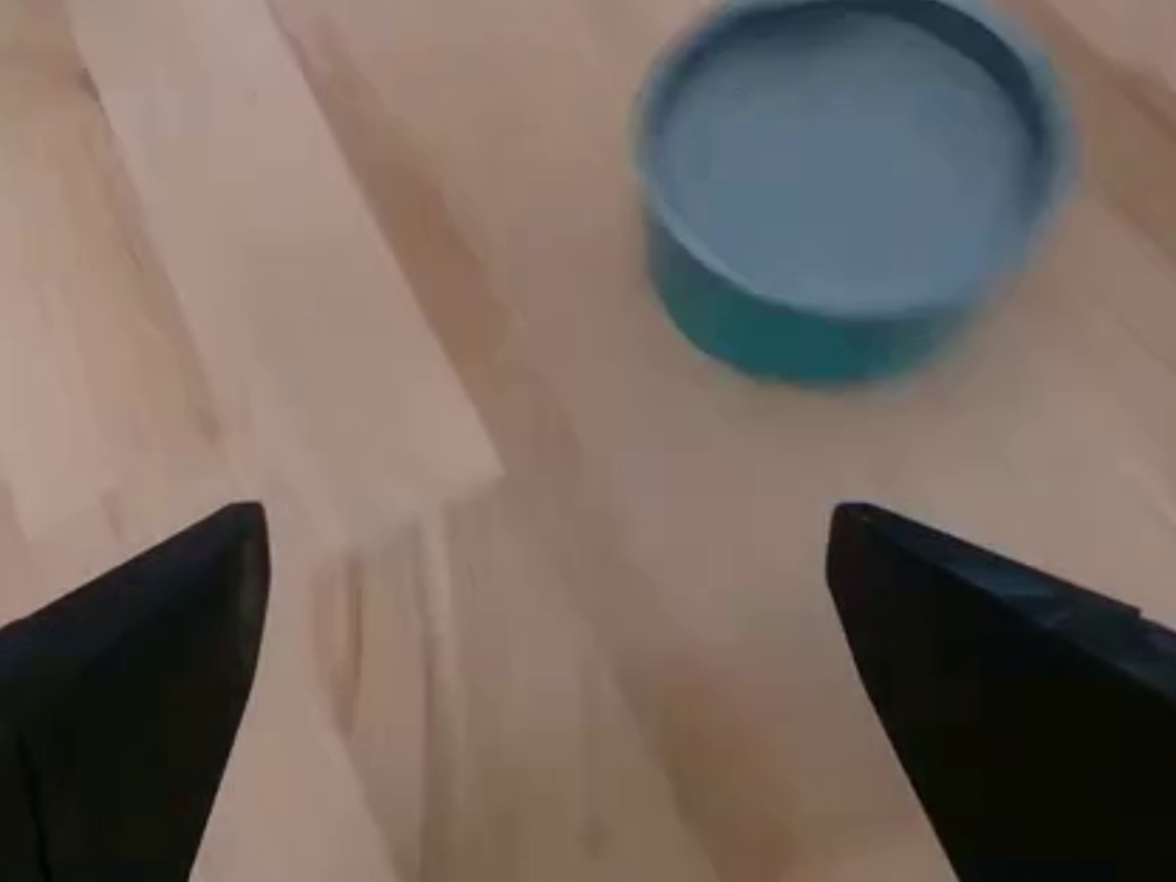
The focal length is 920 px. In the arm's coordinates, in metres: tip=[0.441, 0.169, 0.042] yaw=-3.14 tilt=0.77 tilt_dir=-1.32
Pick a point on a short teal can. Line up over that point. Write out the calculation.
Short teal can: at (857, 131)
Going straight down, the gripper lands at: (609, 603)
Offset right in the picture ≈ 0.045 m
Offset up in the picture ≈ 0.069 m
Picture right, in the arm's axes = (cos(yaw), sin(yaw)) = (cos(-3.14), sin(-3.14)) = (-1.000, -0.002)
Picture up, in the arm's axes = (-sin(yaw), cos(yaw)) = (0.002, -1.000)
Move = offset right · picture right + offset up · picture up = 0.045 · (-1.000, -0.002) + 0.069 · (0.002, -1.000) = (-0.045, -0.069) m
Target = tip + move = (0.441, 0.169) + (-0.045, -0.069) = (0.396, 0.100) m
Length of the move = √((-0.045)² + (-0.069)²) = 0.082 m
Already lined up (within 0.02 m)? 0.082 ≥ 0.02, so no
